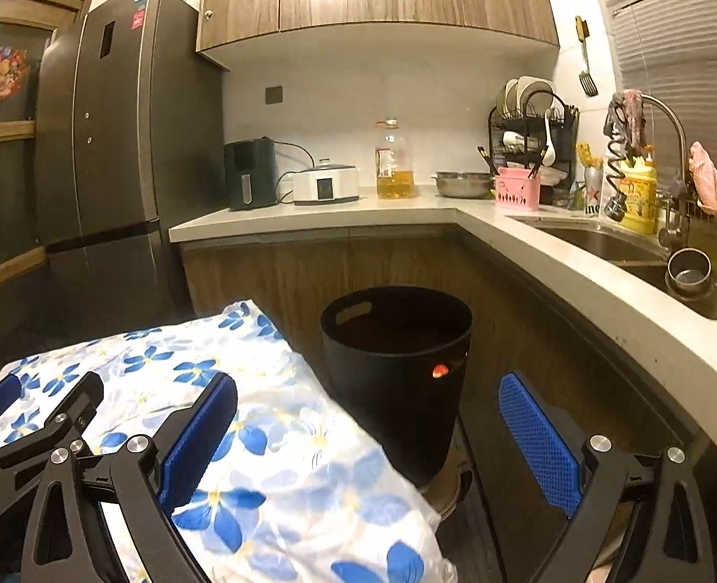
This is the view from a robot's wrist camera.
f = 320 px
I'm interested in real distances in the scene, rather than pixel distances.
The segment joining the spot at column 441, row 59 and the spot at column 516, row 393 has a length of 162.0 cm.
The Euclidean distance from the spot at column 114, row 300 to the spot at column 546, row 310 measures 130.3 cm.
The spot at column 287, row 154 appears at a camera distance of 137.6 cm.
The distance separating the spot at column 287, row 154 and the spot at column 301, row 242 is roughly 64.2 cm.
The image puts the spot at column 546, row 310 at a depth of 45.9 cm.
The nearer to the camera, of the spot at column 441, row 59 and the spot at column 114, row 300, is the spot at column 114, row 300.
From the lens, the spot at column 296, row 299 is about 105.6 cm away.
